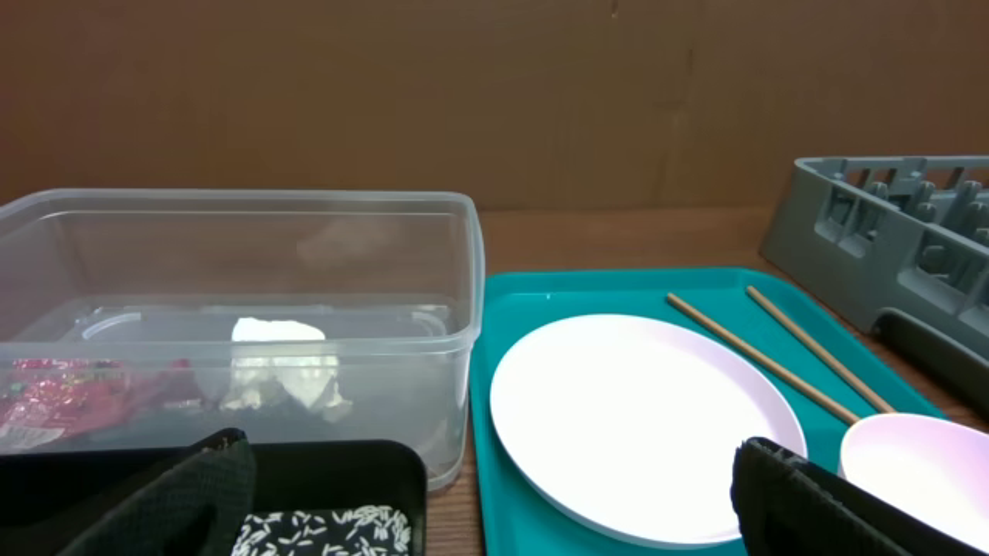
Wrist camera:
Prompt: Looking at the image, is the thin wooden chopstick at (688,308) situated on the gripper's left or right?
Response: right

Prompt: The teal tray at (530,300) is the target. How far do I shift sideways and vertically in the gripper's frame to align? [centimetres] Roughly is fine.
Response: Aligning the claw with the teal tray at (530,300) in the gripper frame takes 3 cm right and 14 cm down.

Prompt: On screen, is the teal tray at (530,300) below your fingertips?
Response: No.

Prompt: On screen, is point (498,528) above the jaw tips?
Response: No.

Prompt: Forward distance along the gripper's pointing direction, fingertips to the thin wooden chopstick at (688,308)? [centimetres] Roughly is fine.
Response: Looks like 30 cm.

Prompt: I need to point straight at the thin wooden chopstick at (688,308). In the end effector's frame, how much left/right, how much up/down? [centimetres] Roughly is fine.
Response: It's 16 cm right and 14 cm down in the gripper's frame.

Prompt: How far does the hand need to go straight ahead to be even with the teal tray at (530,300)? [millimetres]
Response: Close to 317 mm.

